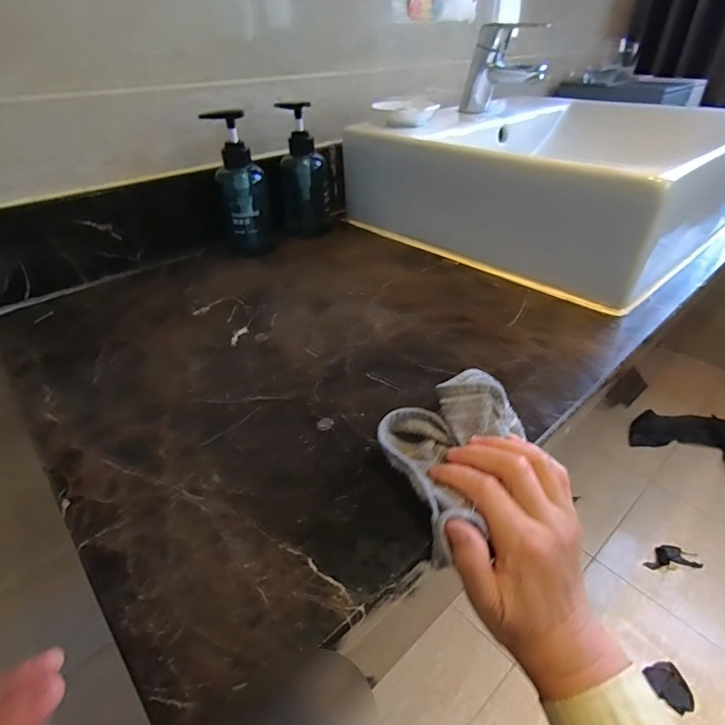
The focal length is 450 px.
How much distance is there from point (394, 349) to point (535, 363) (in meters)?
0.122

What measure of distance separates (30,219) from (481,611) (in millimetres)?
525

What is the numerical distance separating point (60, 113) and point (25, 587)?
650mm

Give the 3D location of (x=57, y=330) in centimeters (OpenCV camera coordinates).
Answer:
(-29.7, -3.2, 43.9)

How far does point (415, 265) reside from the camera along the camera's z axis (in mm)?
542

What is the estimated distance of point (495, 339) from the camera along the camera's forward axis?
41.7 centimetres

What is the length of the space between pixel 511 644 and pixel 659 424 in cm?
112.5

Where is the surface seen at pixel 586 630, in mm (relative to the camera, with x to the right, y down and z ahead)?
(129, 154, 259)

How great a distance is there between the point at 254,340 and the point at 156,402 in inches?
4.25

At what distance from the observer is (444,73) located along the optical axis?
29.93 inches

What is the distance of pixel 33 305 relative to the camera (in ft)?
1.575

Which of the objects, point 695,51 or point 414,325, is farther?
point 695,51

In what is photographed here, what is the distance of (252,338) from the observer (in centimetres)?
42.9

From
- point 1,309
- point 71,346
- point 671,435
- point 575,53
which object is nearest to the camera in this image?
point 71,346

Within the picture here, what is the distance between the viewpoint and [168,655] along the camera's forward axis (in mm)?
211

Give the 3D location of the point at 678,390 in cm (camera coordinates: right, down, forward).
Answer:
(86.5, 7.8, 123.5)

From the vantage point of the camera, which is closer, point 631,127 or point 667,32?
point 631,127

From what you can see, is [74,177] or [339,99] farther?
[339,99]

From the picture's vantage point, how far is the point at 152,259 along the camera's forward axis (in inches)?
21.60

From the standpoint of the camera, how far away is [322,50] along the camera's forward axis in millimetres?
587

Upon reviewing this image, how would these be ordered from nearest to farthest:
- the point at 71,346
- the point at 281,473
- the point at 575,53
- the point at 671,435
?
the point at 281,473
the point at 71,346
the point at 575,53
the point at 671,435

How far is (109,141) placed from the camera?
0.487 m

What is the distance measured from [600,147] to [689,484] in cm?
77.7
